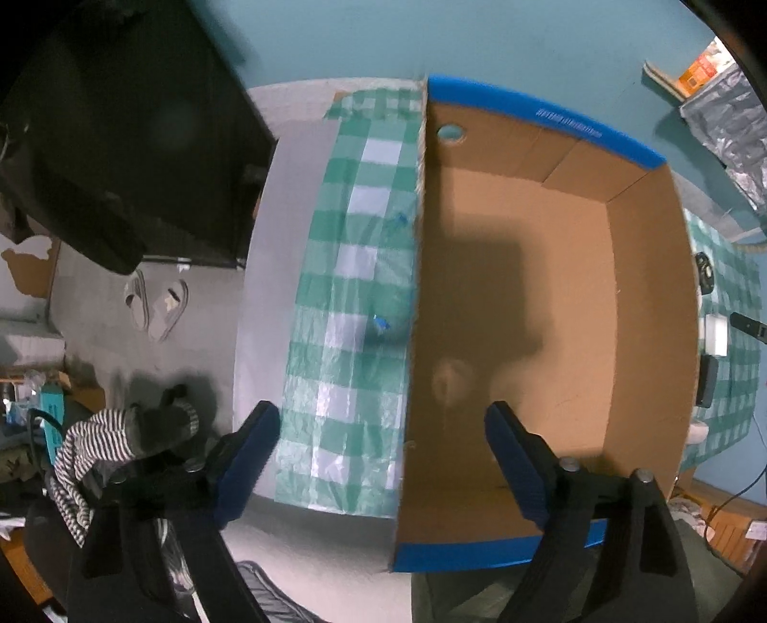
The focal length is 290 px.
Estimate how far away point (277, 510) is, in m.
0.736
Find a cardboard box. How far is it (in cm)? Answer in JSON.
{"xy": [557, 305], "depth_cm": 23.5}
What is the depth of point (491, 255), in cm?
24.0
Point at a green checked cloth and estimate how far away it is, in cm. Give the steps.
Location: (347, 375)
Endpoints: (296, 295), (414, 305)
Apparent size = sqrt((414 - 296)^2 + (305 - 295)^2) = 118 px
True size: about 10.1 cm
Distance from the camera = focal length * true size / apparent size = 290 * 10.1 / 118 = 24.8 cm
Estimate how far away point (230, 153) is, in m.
0.639
